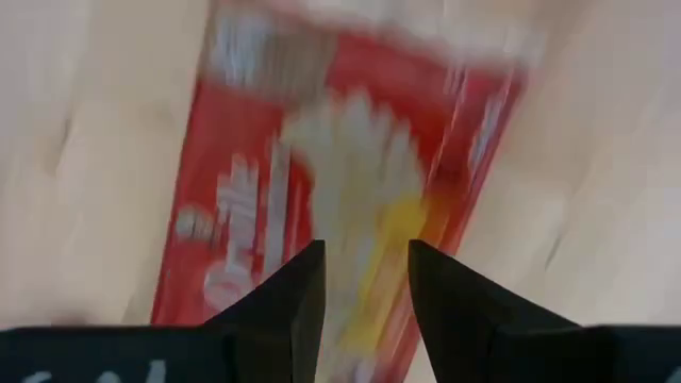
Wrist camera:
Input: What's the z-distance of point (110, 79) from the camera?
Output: approx. 0.126 meters
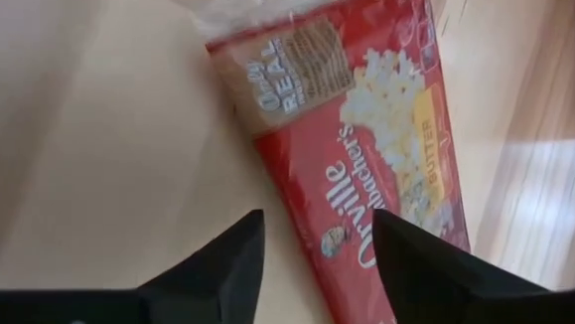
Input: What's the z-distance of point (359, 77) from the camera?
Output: approx. 0.122 meters
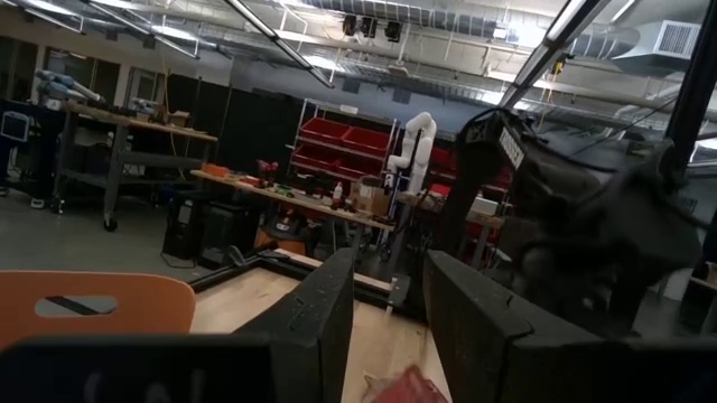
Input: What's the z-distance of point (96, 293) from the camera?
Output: approx. 0.346 meters
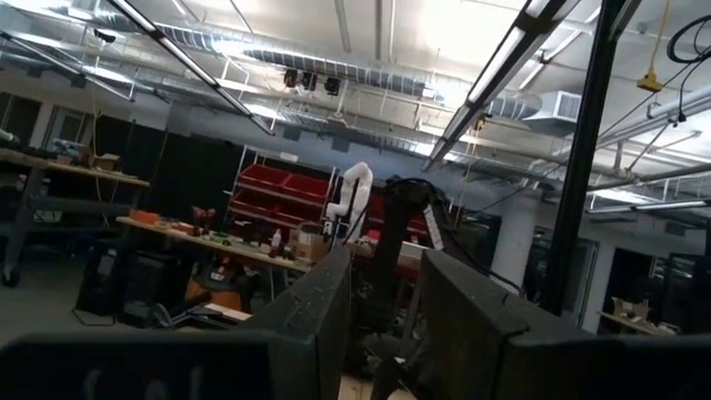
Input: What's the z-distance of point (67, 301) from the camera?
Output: approx. 2.637 meters
